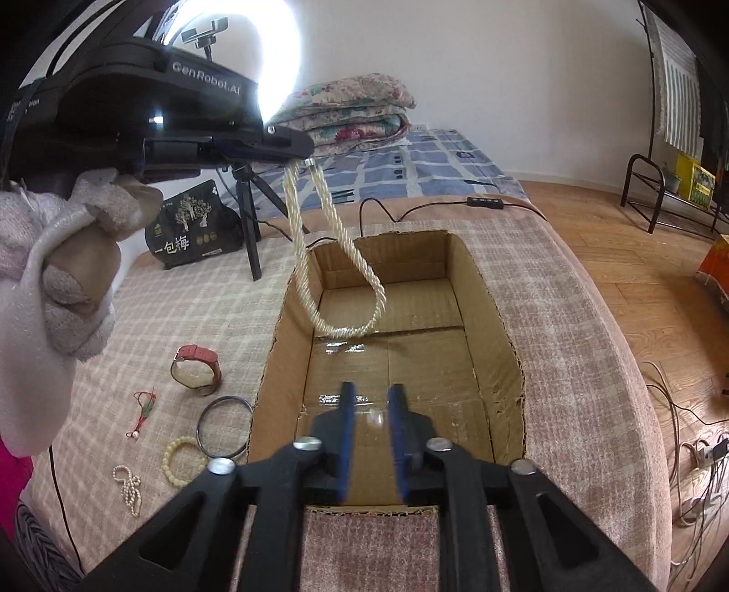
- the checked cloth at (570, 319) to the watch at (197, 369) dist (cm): 43.6
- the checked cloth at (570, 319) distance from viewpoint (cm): 24.7
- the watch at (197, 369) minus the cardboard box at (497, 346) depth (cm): 10.1
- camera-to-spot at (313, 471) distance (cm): 6.8
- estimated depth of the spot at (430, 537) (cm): 14.9
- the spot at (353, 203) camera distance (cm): 53.3
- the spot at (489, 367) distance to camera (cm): 20.8
